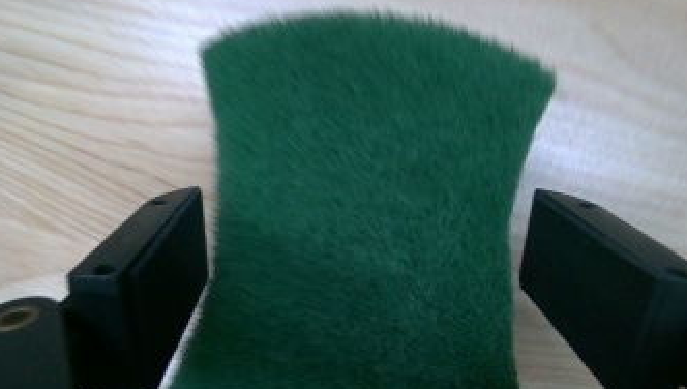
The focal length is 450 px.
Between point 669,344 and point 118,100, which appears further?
point 118,100

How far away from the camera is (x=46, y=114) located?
12.3 centimetres

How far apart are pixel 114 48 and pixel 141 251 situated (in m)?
0.08

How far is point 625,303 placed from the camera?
0.229ft

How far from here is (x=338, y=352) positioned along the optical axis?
0.283 ft

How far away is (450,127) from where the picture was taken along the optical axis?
0.09m

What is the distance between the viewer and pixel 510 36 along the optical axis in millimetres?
122

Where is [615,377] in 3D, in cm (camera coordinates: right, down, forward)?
(4.3, 2.9, 7.2)

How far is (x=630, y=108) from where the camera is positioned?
119 mm

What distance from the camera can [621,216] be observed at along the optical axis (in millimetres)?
116

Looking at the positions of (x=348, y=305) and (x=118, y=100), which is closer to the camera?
(x=348, y=305)

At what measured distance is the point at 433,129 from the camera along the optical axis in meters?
0.09

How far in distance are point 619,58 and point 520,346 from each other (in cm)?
8.0

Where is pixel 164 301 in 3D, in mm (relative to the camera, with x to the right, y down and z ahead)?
(-30, 18, 74)

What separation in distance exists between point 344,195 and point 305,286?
0.064 ft

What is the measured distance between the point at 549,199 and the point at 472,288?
0.076 feet

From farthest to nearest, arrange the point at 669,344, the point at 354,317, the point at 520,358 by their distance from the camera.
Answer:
the point at 520,358
the point at 354,317
the point at 669,344

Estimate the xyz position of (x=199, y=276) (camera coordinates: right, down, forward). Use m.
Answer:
(-0.030, 0.017, 0.092)

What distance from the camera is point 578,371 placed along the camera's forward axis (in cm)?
11.3

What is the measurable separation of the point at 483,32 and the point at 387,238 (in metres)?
0.07

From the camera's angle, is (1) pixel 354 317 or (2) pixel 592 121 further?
(2) pixel 592 121

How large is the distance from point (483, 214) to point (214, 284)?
55mm

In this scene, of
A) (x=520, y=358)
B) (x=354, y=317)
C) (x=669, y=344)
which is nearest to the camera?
(x=669, y=344)
